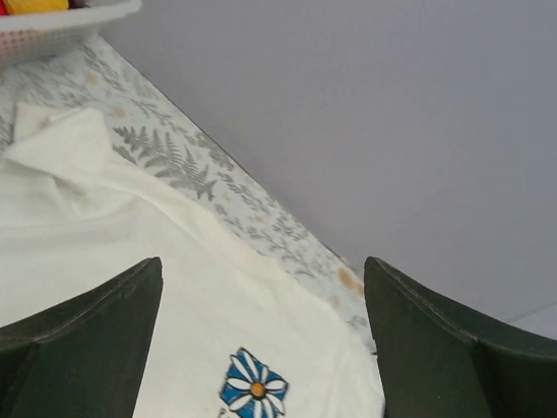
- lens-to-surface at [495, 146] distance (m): 0.578
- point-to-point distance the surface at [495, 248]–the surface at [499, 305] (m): 0.130
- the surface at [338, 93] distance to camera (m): 0.583
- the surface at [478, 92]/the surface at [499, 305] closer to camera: surface at [478, 92]
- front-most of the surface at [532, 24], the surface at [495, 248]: surface at [532, 24]
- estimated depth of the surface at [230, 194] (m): 0.590
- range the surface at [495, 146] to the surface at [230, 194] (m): 0.388
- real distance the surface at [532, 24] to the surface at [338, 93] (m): 0.244
